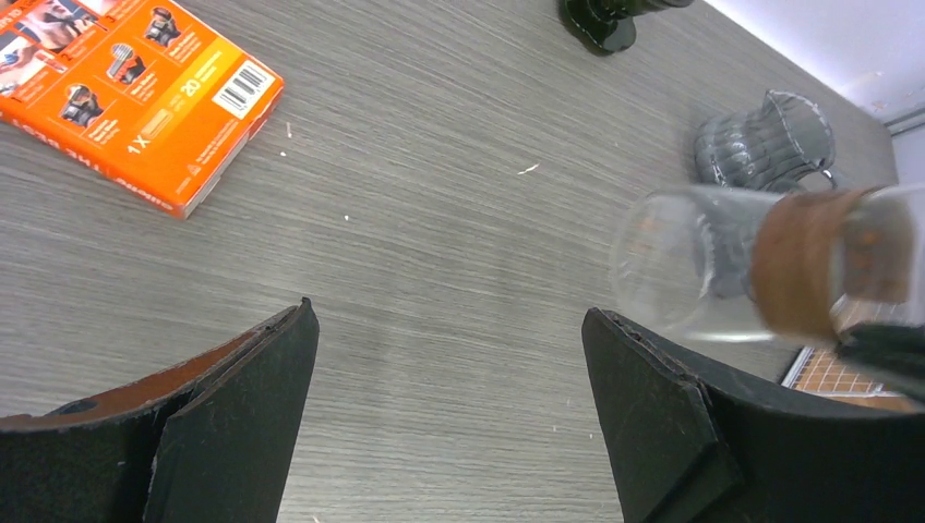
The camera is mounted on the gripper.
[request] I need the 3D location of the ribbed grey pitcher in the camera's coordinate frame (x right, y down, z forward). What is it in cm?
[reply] (28.1, -10.7, 43.3)
